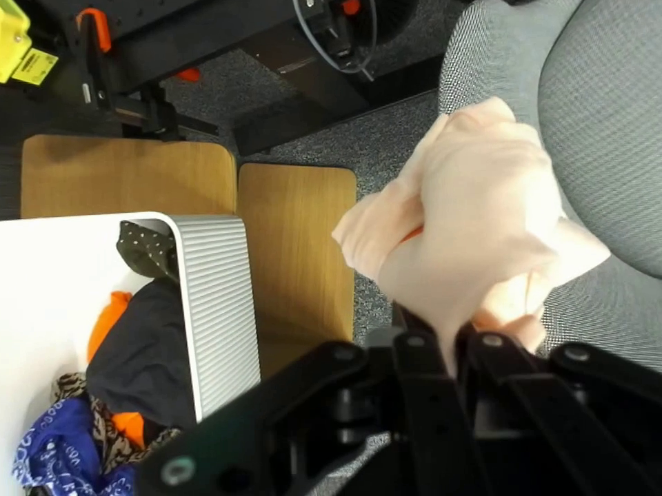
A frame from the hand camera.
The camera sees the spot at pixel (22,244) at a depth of 616 mm.
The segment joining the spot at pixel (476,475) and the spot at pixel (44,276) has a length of 688 mm.
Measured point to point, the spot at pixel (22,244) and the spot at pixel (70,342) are 147 mm apart.
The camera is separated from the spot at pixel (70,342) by 678 mm.
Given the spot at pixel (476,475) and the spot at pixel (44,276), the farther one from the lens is the spot at pixel (44,276).
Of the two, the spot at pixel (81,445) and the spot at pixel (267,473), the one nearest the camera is the spot at pixel (267,473).
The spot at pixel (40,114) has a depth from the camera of 547 mm.
